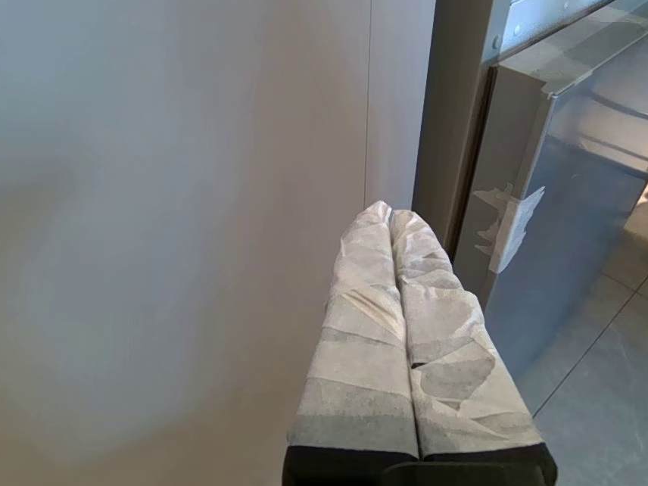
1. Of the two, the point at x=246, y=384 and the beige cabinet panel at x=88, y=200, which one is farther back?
The point at x=246, y=384.
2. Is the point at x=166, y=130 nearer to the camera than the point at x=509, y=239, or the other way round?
The point at x=166, y=130.
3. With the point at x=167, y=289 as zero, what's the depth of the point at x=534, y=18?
11.0 centimeters.
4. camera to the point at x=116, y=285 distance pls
26.2 centimeters.
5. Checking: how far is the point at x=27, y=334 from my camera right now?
23.9 centimeters.
